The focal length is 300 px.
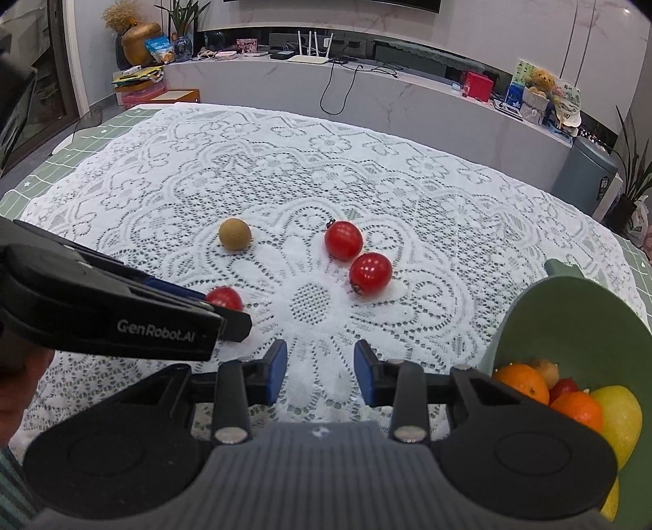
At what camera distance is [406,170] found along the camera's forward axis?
0.370m

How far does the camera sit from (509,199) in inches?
13.96

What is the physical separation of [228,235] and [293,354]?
113 mm

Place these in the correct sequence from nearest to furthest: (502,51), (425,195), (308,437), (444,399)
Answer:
(308,437) → (444,399) → (425,195) → (502,51)

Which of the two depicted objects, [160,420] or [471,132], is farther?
[471,132]

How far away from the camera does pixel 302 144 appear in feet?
1.292

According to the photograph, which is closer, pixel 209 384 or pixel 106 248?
pixel 209 384

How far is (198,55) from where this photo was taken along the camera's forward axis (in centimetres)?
150.7

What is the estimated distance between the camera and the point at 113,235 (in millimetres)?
257

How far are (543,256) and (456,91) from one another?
1.337 m

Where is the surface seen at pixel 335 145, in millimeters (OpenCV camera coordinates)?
(20, -180, 398)

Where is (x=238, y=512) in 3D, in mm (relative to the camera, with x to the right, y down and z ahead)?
(-12, 36, 34)

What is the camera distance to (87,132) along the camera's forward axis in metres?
0.462

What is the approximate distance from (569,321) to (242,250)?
0.266 m

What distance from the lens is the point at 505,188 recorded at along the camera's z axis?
1.223 ft

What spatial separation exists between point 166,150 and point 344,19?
4.922ft

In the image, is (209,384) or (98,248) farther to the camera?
(98,248)

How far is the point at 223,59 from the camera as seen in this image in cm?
139.8

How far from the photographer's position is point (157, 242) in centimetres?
25.6

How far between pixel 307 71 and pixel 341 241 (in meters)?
1.456

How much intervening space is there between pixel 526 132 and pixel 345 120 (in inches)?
36.26

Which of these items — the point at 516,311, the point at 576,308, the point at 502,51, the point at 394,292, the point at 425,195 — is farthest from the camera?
the point at 502,51

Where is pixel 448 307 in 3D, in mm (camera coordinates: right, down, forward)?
(102, 26, 230)
